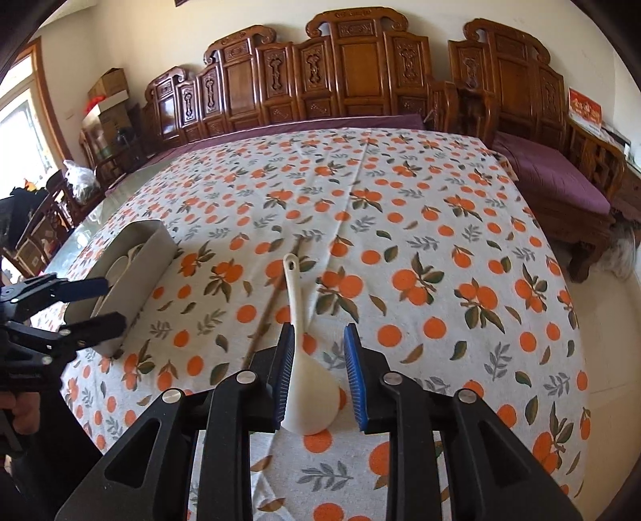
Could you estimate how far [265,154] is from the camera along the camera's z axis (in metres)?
0.533

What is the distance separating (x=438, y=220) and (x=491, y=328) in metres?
0.157

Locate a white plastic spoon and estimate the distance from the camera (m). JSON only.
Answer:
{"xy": [308, 396], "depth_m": 0.153}

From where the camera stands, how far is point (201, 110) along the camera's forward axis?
1255 mm

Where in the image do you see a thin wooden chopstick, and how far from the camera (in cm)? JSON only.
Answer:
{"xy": [272, 301], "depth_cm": 24.3}

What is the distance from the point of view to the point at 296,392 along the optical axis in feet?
0.505

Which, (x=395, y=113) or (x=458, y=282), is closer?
(x=458, y=282)

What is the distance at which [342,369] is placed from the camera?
0.609 ft

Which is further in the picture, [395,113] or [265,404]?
[395,113]

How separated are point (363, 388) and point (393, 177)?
0.368 m

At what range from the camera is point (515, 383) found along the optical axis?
14.2 centimetres

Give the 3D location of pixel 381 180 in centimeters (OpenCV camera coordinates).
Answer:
(10.1, -14.5, 36.9)

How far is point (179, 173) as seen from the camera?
60.0 centimetres

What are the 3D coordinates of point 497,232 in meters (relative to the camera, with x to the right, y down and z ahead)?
(0.231, -0.050, 0.256)

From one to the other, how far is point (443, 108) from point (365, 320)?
791 millimetres

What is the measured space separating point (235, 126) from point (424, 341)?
5.114ft

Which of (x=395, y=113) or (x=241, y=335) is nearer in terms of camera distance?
(x=241, y=335)

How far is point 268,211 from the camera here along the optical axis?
1.163ft

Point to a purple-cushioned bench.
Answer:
(552, 180)

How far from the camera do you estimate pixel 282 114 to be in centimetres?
116.3
